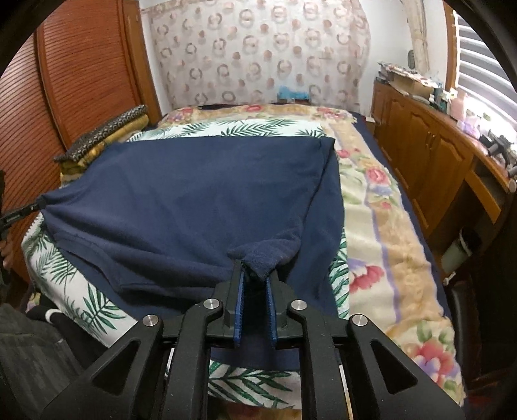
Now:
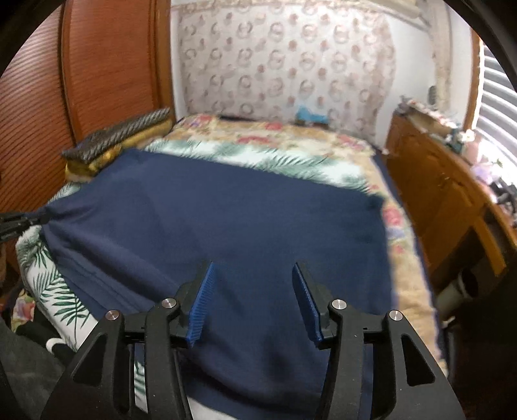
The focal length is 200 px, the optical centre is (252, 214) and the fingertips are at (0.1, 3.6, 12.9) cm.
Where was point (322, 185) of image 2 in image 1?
[274, 137]
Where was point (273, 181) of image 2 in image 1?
[230, 142]
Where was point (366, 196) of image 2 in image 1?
[317, 139]
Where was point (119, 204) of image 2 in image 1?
[104, 185]
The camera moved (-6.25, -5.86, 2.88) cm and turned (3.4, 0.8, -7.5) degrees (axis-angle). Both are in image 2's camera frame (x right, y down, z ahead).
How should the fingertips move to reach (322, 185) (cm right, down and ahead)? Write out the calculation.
Match in image 1: (274, 137)
Lens distortion: small
Corrected for the turn = (274, 137) rotated by (-3.4, -0.8, 7.5) degrees = (280, 154)
Shift in x = 280 - 322 = -42 px
Pixels from centre = 280 - 252 = 28 px
Depth = (focal length * move right - pixels from centre * move ahead) / shift = (200 * (-6.25) - 28 * 2.88) / (-42) = (-1250 - 80.64) / (-42) = -1330.64 / (-42) = 31.7 cm
Right of the camera ~ 11.6 cm
Down from the camera ~ -4.9 cm
Offset = (right, down, depth) - fingertips = (11.6, -4.9, 31.7) - (0.1, 3.6, 12.9) = (11.5, -8.5, 18.8) cm
If I closed now, would that point be between the fingertips? no
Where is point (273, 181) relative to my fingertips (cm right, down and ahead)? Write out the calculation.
Match in image 1: (230, 142)
Lens distortion: small
Corrected for the turn = (230, 142) rotated by (-3.4, -0.8, 7.5) degrees = (236, 153)
Shift in x = 236 - 273 = -37 px
Pixels from centre = 236 - 252 = -16 px
Depth = (focal length * move right - pixels from centre * move ahead) / shift = (200 * (-6.25) - (-16) * 2.88) / (-37) = (-1250 - (-46.08)) / (-37) = -1203.92 / (-37) = 32.5 cm
Right of the camera ~ 3.4 cm
Down from the camera ~ -5.5 cm
Offset = (right, down, depth) - fingertips = (3.4, -5.5, 32.5) - (0.1, 3.6, 12.9) = (3.3, -9.1, 19.6) cm
If I closed now, would that point be between the fingertips? no
